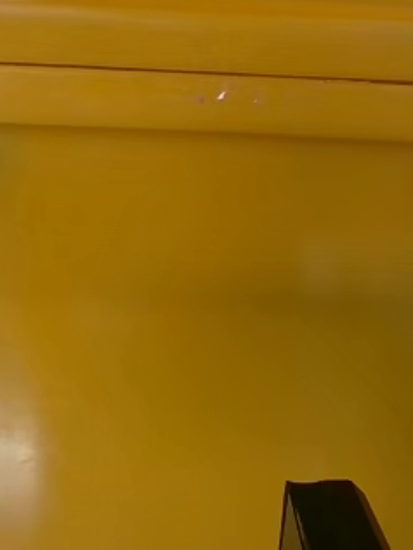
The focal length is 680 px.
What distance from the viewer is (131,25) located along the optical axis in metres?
0.163

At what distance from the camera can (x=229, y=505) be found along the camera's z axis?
0.309 meters

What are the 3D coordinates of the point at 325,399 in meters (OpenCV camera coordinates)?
(0.048, 0.050, 0.293)

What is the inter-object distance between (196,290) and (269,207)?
0.042 m

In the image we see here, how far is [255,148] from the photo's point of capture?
24.6cm

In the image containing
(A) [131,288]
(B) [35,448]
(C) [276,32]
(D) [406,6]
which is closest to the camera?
(C) [276,32]

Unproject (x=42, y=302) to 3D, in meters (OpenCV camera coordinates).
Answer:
(-0.063, 0.011, 0.260)

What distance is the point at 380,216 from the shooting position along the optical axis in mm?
262

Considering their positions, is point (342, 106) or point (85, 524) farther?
point (85, 524)

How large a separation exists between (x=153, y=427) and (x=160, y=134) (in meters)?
0.123

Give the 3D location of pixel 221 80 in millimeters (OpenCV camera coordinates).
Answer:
(4, -50, 171)

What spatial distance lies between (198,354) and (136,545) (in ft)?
0.320

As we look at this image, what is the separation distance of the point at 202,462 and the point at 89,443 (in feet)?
0.158

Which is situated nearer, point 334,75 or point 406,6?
point 334,75

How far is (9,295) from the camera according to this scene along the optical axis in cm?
25.7

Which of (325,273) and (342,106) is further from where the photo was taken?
(325,273)

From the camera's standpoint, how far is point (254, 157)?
0.247 metres

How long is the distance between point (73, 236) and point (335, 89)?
11.7 centimetres

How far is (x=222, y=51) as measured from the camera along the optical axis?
16.9 centimetres

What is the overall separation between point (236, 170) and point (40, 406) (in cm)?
12.4

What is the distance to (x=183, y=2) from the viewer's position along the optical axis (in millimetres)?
204

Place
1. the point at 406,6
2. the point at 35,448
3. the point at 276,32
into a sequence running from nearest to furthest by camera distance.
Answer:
the point at 276,32 < the point at 406,6 < the point at 35,448

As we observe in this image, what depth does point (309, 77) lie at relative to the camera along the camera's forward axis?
17.4cm
